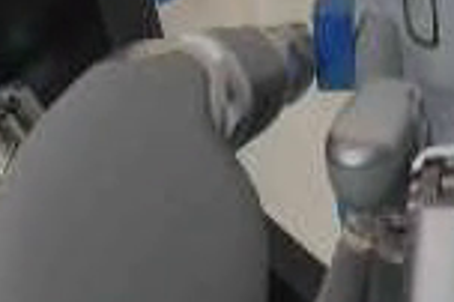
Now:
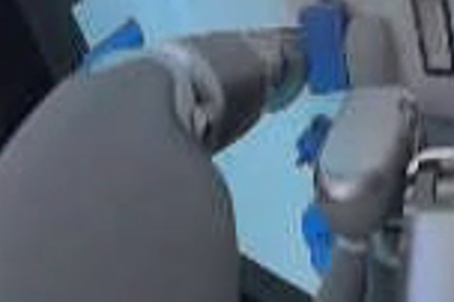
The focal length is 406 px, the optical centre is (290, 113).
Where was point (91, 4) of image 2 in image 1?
out of view
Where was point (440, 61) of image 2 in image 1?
out of view
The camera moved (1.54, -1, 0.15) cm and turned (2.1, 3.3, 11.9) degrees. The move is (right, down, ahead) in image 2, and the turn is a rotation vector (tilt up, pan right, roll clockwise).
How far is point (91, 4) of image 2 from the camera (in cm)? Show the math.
In image 1: out of view, so can't triangulate
Depth ~ 28.2 cm
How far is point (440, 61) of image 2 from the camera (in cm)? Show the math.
In image 1: out of view, so can't triangulate
Depth ~ 11.8 cm
